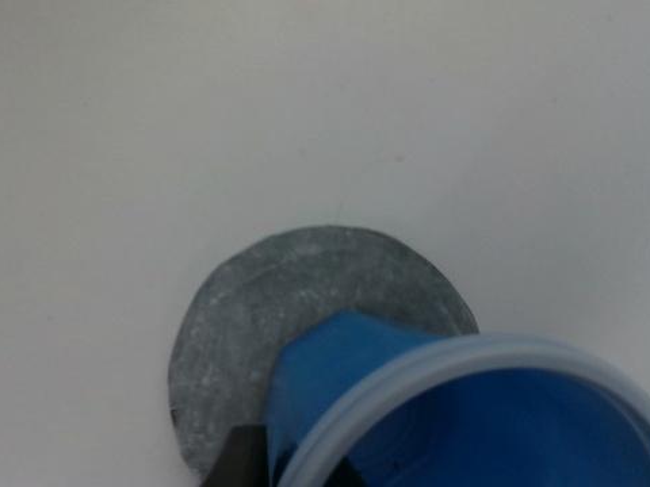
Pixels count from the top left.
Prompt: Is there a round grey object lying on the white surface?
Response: Yes

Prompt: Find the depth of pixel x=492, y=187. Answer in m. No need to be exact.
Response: 0.18 m

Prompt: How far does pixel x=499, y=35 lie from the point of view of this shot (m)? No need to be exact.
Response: 0.17 m

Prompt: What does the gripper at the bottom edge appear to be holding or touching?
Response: The blue cup

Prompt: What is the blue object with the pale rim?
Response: A cup

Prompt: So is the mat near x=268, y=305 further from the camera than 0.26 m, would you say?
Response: No

